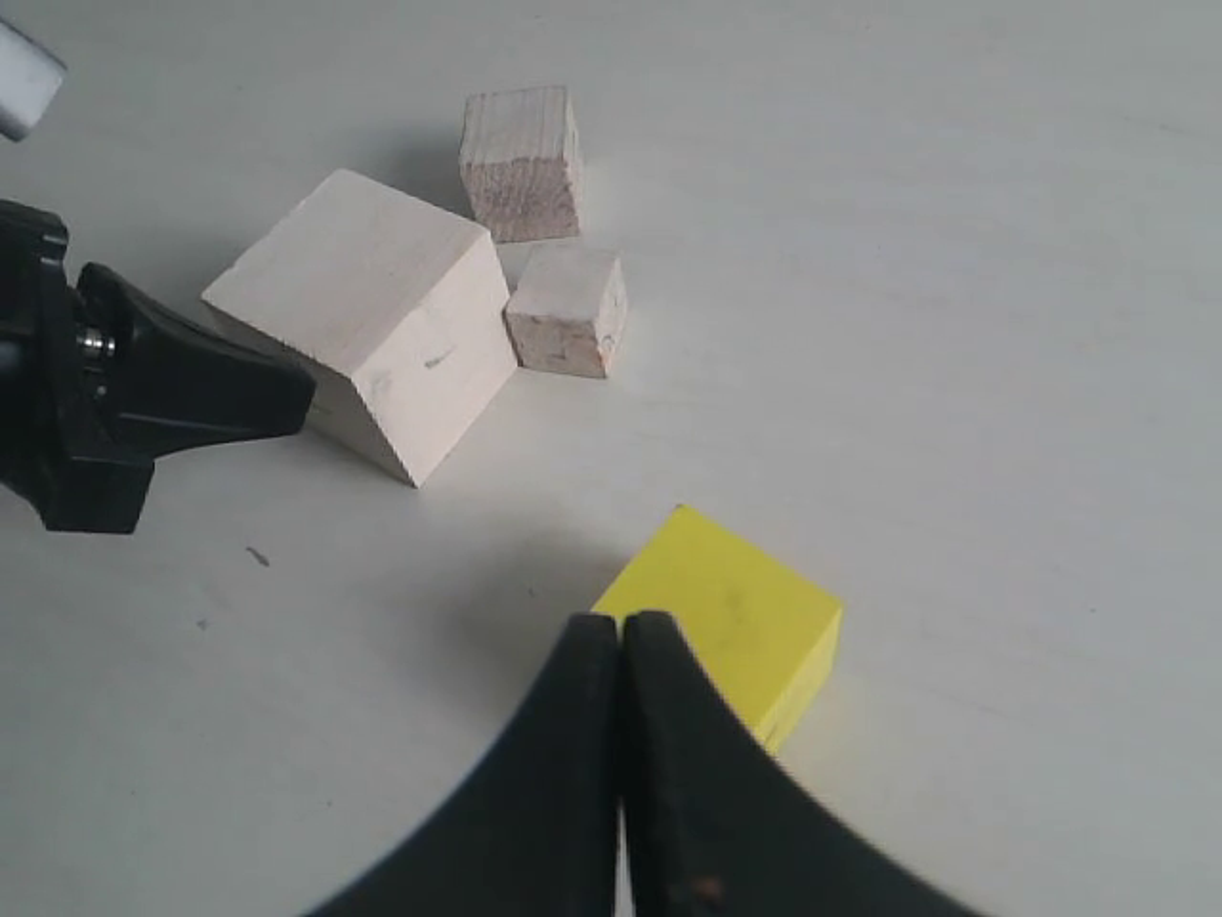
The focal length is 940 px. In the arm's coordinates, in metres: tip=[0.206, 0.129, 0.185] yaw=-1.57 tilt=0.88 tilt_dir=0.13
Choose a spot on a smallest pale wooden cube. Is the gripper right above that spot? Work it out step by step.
Smallest pale wooden cube: at (566, 316)
Spot straight below the gripper: (698, 848)
Gap right in the image ≈ -0.044 m
Gap up in the image ≈ 0.194 m
Image right, in the arm's axes = (cos(yaw), sin(yaw)) = (cos(-1.57), sin(-1.57)) = (0.001, -1.000)
Image up, in the arm's axes = (-sin(yaw), cos(yaw)) = (1.000, 0.001)
Move = gap right × image right + gap up × image up = -0.044 × (0.001, -1.000) + 0.194 × (1.000, 0.001) = (0.194, 0.044) m
Target = tip + move = (0.206, 0.129) + (0.194, 0.044) = (0.400, 0.173) m
Distance to move = √(0.194² + 0.044²) = 0.199 m
Lined up (within 0.02 m)? 0.199 ≥ 0.02, so no
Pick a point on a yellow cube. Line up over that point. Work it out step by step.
Yellow cube: at (760, 629)
Spot straight below the gripper: (698, 848)
Gap right in the image ≈ 0.023 m
Gap up in the image ≈ 0.053 m
Image right, in the arm's axes = (cos(yaw), sin(yaw)) = (cos(-1.57), sin(-1.57)) = (0.001, -1.000)
Image up, in the arm's axes = (-sin(yaw), cos(yaw)) = (1.000, 0.001)
Move = gap right × image right + gap up × image up = 0.023 × (0.001, -1.000) + 0.053 × (1.000, 0.001) = (0.053, -0.023) m
Target = tip + move = (0.206, 0.129) + (0.053, -0.023) = (0.259, 0.106) m
Distance to move = √(0.053² + (-0.023)²) = 0.058 m
Lined up before the move (within 0.02 m)? 0.058 ≥ 0.02, so no
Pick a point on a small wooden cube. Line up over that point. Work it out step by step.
Small wooden cube: at (520, 157)
Spot straight below the gripper: (698, 848)
Gap right in the image ≈ -0.067 m
Gap up in the image ≈ 0.277 m
Image right, in the arm's axes = (cos(yaw), sin(yaw)) = (cos(-1.57), sin(-1.57)) = (0.001, -1.000)
Image up, in the arm's axes = (-sin(yaw), cos(yaw)) = (1.000, 0.001)
Move = gap right × image right + gap up × image up = -0.067 × (0.001, -1.000) + 0.277 × (1.000, 0.001) = (0.277, 0.067) m
Target = tip + move = (0.206, 0.129) + (0.277, 0.067) = (0.483, 0.196) m
Distance to move = √(0.277² + 0.067²) = 0.285 m
Lined up before the move (within 0.02 m)? 0.285 ≥ 0.02, so no
